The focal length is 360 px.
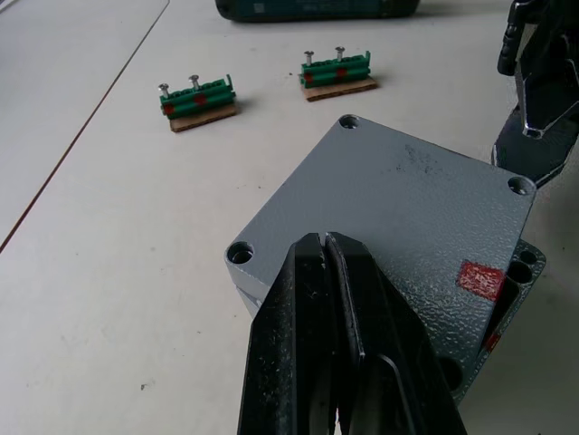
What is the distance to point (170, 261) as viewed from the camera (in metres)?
0.17

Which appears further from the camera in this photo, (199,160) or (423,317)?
(199,160)

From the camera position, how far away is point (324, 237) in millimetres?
111

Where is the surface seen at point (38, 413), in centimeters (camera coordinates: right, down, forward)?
(-9.6, 7.4, 13.4)

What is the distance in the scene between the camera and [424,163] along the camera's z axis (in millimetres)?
127

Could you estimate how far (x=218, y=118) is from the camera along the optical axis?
0.23m

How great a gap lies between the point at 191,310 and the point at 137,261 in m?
0.04

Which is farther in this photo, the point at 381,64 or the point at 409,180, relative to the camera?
the point at 381,64

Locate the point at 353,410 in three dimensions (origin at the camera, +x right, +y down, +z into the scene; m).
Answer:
(0.011, 0.034, 0.063)

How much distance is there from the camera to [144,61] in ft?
0.93

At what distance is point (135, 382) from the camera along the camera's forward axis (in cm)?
13.9

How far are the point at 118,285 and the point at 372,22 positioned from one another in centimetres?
27.8

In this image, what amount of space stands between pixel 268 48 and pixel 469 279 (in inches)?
9.70

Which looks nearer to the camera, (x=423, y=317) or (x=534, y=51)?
(x=423, y=317)

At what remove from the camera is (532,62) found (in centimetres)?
14.7

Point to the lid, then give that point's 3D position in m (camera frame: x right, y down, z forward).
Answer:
(398,213), at (0.035, -0.001, 0.115)

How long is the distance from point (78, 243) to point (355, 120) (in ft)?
0.49

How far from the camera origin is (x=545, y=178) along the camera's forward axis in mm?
145
